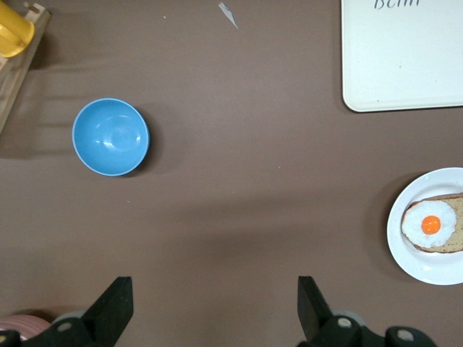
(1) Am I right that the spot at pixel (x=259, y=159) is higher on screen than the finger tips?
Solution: Yes
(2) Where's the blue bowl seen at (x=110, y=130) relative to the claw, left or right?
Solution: Left
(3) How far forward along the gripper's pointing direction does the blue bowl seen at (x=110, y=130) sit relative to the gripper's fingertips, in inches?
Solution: 14.6 in
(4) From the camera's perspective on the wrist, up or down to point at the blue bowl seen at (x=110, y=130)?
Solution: Up
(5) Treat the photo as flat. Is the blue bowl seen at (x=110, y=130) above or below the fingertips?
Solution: Above
